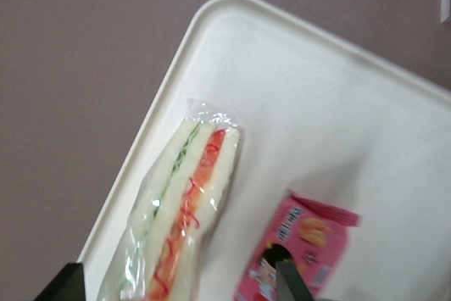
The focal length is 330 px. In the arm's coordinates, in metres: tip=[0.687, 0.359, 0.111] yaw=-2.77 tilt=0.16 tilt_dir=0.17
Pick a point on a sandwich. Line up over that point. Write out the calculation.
Sandwich: at (175, 225)
Where the gripper would land: (199, 233)
Error right in the picture: about -0.013 m
Error up in the picture: about 0.007 m
Picture right, in the arm's axes = (cos(yaw), sin(yaw)) = (cos(-2.77), sin(-2.77)) = (-0.932, -0.363)
Picture up, in the arm's axes = (-sin(yaw), cos(yaw)) = (0.363, -0.932)
Move = error right * picture right + error up * picture up = -0.013 * (-0.932, -0.363) + 0.007 * (0.363, -0.932) = (0.015, -0.002) m
Goal = tip + move = (0.687, 0.359) + (0.015, -0.002) = (0.702, 0.357) m
Length of the move = sqrt(0.015^2 + (-0.002)^2) = 0.015 m
Lined up to begin with (within 0.02 m)? 0.015 < 0.02, so yes
